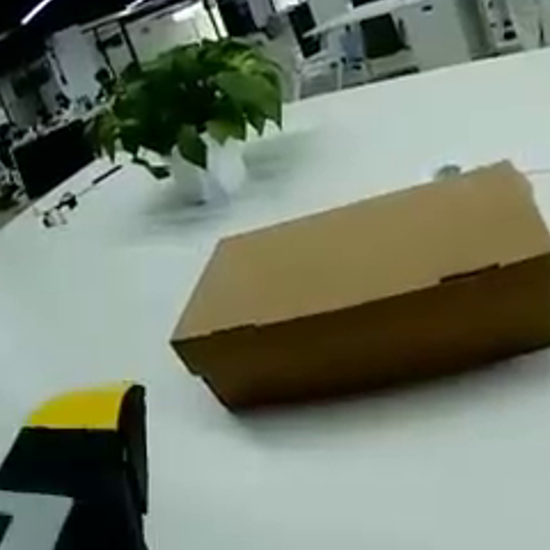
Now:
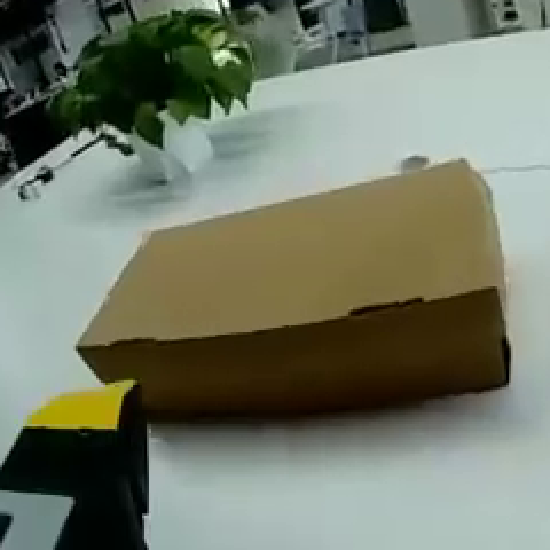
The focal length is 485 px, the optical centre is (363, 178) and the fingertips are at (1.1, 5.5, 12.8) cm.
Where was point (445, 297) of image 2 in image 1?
[517, 262]
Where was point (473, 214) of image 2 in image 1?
[523, 201]
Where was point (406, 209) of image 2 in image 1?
[463, 202]
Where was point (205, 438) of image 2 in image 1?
[291, 416]
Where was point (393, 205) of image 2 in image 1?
[449, 200]
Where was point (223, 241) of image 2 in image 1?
[301, 240]
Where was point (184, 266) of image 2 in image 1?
[267, 263]
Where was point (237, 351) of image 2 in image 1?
[330, 328]
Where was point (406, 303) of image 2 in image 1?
[484, 270]
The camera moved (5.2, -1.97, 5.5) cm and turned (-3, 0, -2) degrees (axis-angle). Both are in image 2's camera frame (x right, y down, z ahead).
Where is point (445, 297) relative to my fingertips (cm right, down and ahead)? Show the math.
Match in image 1: (517, 262)
Lens distortion: too large to triangulate
Depth ≈ 24.3 cm
Right of the camera ≈ 4.2 cm
Down from the camera ≈ 6.2 cm
Offset = (right, down, depth) - fingertips = (4.2, 6.2, 24.3) - (1.1, 5.5, 12.8) = (3.1, 0.7, 11.5) cm
Between the fingers? no
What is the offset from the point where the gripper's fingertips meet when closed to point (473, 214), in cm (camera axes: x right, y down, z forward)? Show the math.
Match in image 1: (523, 201)
Lens distortion: too large to triangulate
Depth ≈ 30.4 cm
Right of the camera = (x - centre x) · depth / focal length = (473 - 363) · 30.4 / 485 = 6.9 cm
Down from the camera = (y - centre y) · depth / focal length = (214 - 178) · 30.4 / 485 = 2.3 cm
Offset = (right, down, depth) - fingertips = (6.9, 2.3, 30.4) - (1.1, 5.5, 12.8) = (5.8, -3.2, 17.6) cm
Between the fingers? no
